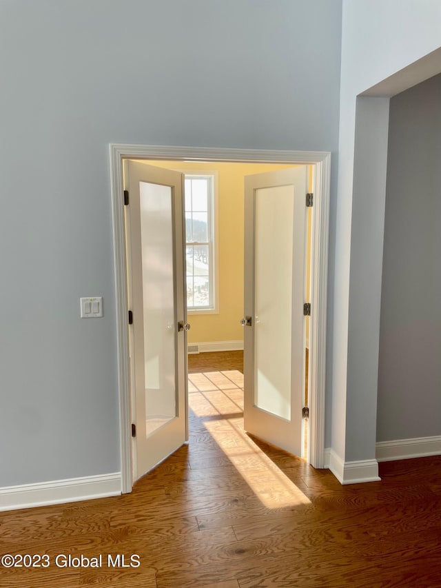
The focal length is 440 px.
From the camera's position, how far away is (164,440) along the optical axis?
3.25 metres

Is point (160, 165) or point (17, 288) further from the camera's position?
point (160, 165)

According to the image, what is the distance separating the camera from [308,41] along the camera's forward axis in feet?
9.07

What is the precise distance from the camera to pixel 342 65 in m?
2.81

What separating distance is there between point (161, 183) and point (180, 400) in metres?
1.65

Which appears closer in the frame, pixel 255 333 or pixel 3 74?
pixel 3 74

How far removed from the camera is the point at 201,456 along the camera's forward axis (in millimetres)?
3316

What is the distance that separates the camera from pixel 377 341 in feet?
9.48

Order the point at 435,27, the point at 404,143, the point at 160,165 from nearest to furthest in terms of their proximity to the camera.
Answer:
1. the point at 435,27
2. the point at 404,143
3. the point at 160,165

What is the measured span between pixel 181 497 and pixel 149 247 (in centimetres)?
164

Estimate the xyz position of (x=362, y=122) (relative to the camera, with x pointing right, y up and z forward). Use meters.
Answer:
(0.87, 1.05, 2.67)

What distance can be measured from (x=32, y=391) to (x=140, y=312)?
81 cm

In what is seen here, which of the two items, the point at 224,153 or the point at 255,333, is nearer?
the point at 224,153

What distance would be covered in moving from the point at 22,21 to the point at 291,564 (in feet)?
10.5

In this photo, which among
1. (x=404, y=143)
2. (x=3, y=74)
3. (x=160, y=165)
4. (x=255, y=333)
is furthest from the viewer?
(x=160, y=165)

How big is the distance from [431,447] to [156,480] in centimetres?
206

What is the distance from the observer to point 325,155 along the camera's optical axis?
9.36 feet

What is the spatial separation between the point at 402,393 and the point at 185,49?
8.97 feet

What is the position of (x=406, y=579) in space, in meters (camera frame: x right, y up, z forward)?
(0.90, -1.38, 2.11)

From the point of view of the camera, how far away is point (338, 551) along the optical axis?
2295 millimetres

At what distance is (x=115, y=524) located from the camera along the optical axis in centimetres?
252

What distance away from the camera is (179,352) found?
132 inches

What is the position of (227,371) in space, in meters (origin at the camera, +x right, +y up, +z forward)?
(0.08, -0.95, 5.40)
